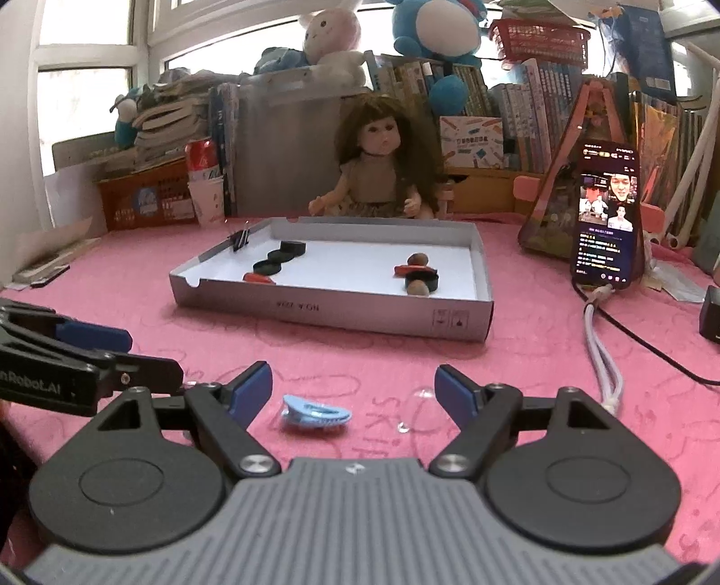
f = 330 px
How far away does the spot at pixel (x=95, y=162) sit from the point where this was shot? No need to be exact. It's about 0.62 meters away.
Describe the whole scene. A gripper reaches over a surface covered in pink cloth, with a light blue clip lying between its jaws. Beyond it is a shallow box with a white inside holding a few small black, red and brown items. A long-haired doll, books, baskets and plush toys are arranged behind, in front of windows.
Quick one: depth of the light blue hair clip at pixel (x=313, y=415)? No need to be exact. Looks like 0.17 meters.
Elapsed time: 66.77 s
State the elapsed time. 66.77 s
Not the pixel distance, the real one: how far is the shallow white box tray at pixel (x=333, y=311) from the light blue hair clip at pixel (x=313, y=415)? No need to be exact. Best guess: 0.11 meters.
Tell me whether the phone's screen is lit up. Yes, the phone's screen is lit up.
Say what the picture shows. The picture shows a robot-style gripper over a cluttered pink-covered surface with a small blue clip, a shallow open box and a doll behind it.
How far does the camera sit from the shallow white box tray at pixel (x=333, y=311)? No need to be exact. About 0.26 meters.
